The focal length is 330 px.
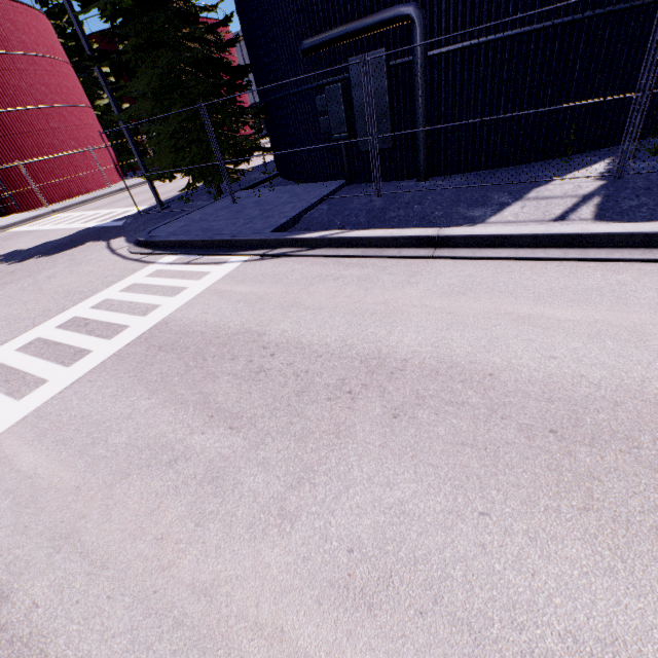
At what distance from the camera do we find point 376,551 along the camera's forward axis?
2244 mm

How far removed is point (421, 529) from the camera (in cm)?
230

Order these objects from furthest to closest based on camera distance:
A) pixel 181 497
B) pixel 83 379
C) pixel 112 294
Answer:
1. pixel 112 294
2. pixel 83 379
3. pixel 181 497

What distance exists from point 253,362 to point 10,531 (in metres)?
2.64

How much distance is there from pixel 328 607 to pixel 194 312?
4.85 meters

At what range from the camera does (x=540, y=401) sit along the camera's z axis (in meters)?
2.97

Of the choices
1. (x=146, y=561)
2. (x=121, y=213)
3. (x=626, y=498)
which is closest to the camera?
(x=626, y=498)

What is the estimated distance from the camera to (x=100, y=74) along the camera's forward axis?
459 inches

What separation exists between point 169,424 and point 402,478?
8.37ft

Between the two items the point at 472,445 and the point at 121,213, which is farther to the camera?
the point at 121,213

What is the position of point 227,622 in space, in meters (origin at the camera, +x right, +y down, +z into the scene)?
(-0.64, 1.85, 2.08)

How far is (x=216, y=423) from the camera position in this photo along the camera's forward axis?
3.50 m

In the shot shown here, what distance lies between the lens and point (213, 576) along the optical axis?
231cm

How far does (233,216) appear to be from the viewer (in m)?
10.0

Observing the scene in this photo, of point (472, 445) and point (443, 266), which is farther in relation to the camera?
point (443, 266)

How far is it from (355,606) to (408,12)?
10.9m

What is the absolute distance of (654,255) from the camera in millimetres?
4422

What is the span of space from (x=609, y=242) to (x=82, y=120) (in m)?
37.0

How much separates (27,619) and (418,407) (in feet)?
11.0

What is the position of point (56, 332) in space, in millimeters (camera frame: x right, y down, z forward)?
(-5105, 67, 6152)

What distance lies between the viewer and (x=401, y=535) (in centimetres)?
230

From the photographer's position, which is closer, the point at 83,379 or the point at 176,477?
the point at 176,477

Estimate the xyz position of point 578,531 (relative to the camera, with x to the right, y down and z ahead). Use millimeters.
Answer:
(1612, 1306, 2127)
